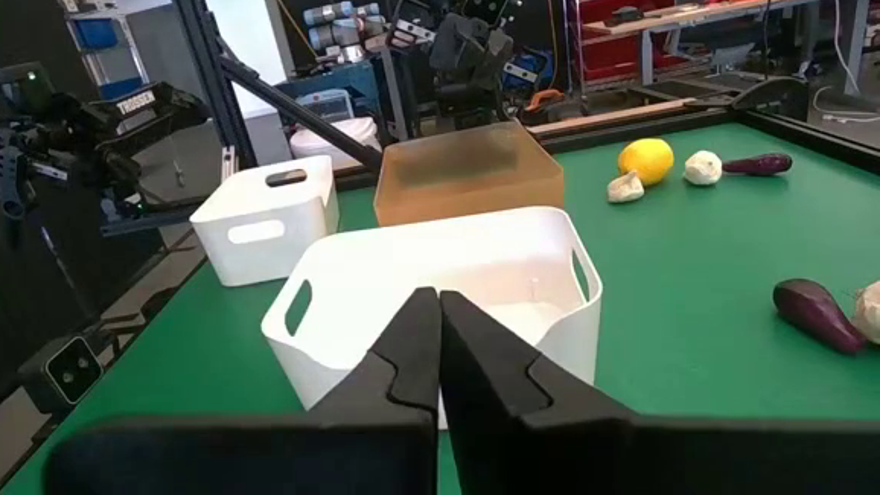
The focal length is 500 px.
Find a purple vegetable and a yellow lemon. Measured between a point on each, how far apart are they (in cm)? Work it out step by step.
Purple vegetable: pixel (807, 305), depth ≈ 30.1 cm
Yellow lemon: pixel (647, 154), depth ≈ 53.7 cm
Difference across the image ≈ 12.7 cm
Depth difference = 53.7 − 30.1 = 23.6 cm
Distance = √(difference across the image² + depth difference²) = √(12.7² + 23.6²) = 26.8 cm
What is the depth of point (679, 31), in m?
3.19
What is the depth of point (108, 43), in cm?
317.0
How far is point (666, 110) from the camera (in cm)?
74.1
